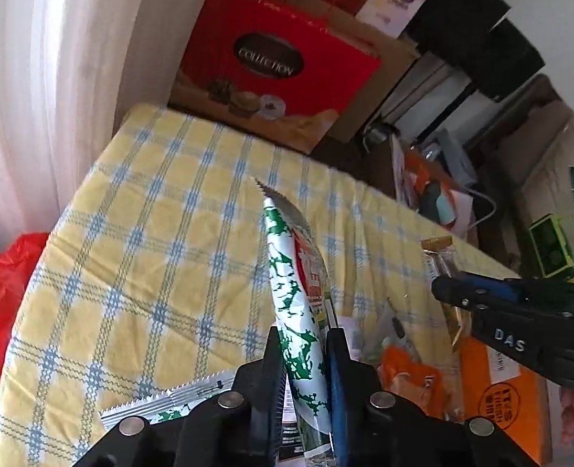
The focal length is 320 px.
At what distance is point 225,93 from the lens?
0.52m

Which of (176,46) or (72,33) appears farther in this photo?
(176,46)

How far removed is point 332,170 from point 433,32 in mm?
536

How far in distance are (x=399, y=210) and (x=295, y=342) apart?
0.28 meters

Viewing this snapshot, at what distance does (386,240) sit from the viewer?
1.001ft

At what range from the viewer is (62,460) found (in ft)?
0.35

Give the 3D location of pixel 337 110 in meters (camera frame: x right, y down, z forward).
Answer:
(0.087, -0.219, 0.543)

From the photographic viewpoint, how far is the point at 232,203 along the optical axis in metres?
0.25

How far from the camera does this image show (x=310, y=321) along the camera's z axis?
9.9 cm

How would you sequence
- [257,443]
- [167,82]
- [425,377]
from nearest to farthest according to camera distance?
[257,443], [425,377], [167,82]

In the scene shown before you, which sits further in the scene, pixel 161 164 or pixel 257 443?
pixel 161 164

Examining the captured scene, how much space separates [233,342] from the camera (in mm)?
188

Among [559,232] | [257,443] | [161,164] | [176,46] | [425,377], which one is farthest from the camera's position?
[559,232]

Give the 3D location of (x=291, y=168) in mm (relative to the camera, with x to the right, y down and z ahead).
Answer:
(4, -60, 296)

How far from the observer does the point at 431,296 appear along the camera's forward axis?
0.30m

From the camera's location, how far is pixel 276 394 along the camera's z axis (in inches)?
3.06

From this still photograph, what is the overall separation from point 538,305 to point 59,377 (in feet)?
1.01

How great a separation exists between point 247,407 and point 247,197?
0.20 m

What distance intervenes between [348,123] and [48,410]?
0.69 metres

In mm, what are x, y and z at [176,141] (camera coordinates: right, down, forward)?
(-94, -78, 255)

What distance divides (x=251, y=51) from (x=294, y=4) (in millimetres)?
117

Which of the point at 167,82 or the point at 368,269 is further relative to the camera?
the point at 167,82

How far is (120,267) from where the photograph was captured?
0.593ft
